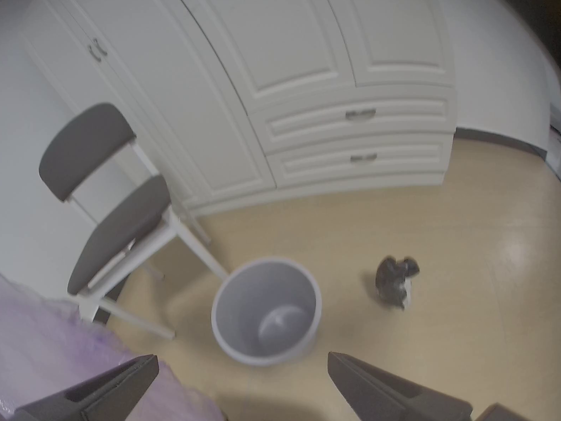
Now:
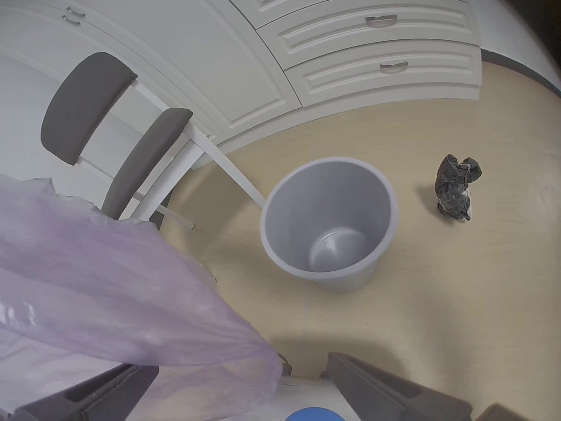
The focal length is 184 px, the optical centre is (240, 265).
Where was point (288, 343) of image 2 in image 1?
[233, 402]
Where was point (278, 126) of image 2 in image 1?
[253, 199]
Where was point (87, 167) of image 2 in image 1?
[75, 206]
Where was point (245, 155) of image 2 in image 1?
[220, 221]
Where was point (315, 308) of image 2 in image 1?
[259, 374]
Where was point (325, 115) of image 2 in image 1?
[295, 196]
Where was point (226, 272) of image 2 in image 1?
[186, 330]
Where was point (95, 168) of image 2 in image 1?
[82, 209]
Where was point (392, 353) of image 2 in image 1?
[323, 419]
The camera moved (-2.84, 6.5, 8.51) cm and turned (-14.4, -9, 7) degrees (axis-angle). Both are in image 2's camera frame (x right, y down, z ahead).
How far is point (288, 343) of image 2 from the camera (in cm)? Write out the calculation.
Match in image 1: (233, 402)
Lens distortion: too large to triangulate
Depth ≈ 47.1 cm
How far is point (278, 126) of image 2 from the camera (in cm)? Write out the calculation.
Match in image 1: (253, 199)
Lens distortion: too large to triangulate
Depth ≈ 73.1 cm
